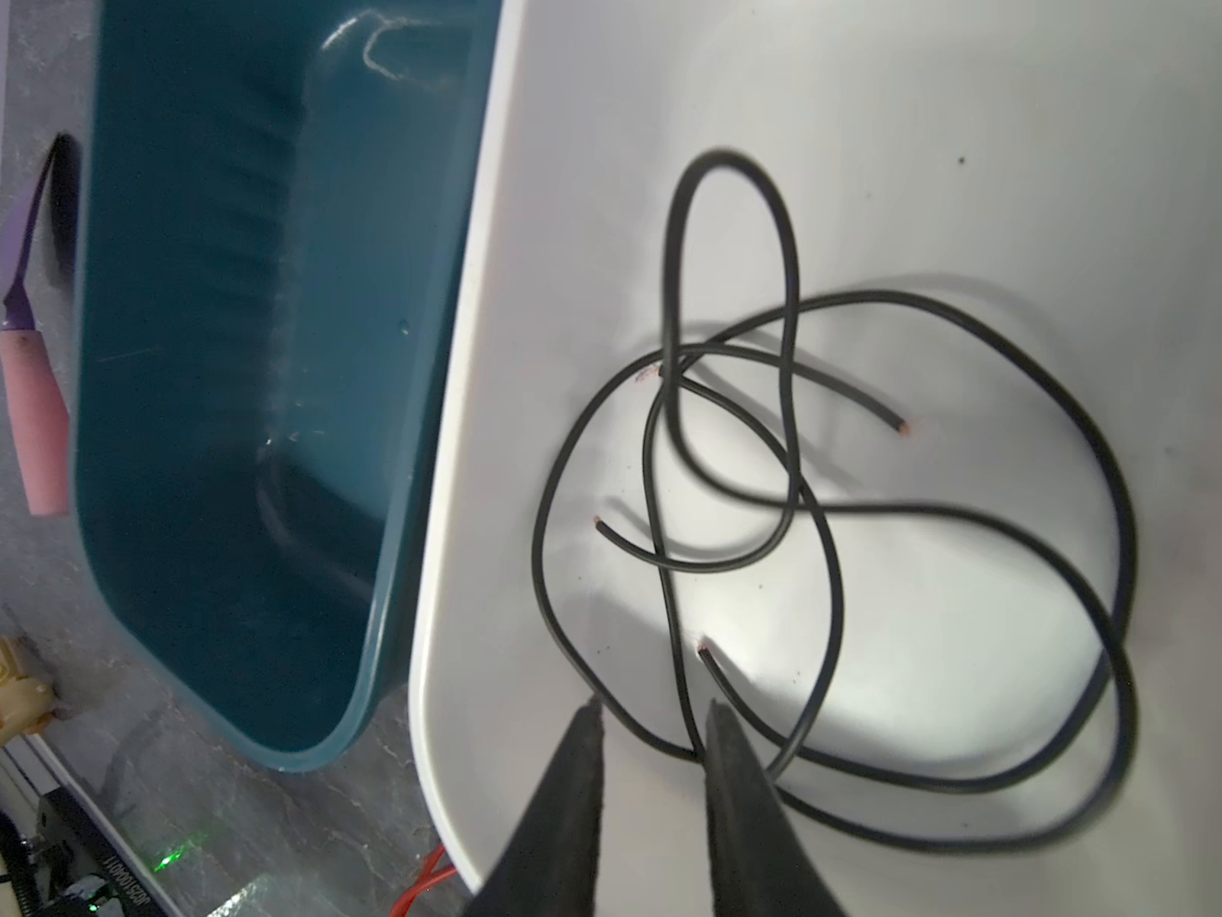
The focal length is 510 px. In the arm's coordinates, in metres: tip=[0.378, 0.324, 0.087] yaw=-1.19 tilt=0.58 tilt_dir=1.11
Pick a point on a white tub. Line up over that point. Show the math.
White tub: at (1023, 158)
Where the gripper would land: (647, 734)
Offset right in the picture ~ 0.070 m
Offset up in the picture ~ 0.112 m
Picture right, in the arm's axes = (cos(yaw), sin(yaw)) = (cos(-1.19), sin(-1.19)) = (0.372, -0.928)
Picture up, in the arm's axes = (-sin(yaw), cos(yaw)) = (0.928, 0.372)
Move = offset right * picture right + offset up * picture up = 0.070 * (0.372, -0.928) + 0.112 * (0.928, 0.372) = (0.130, -0.023) m
Goal = tip + move = (0.378, 0.324) + (0.130, -0.023) = (0.508, 0.301) m
Distance to move = sqrt(0.130**2 + (-0.023)**2) = 0.132 m
Lined up already (within 0.02 m)? 0.132 >= 0.02, so no
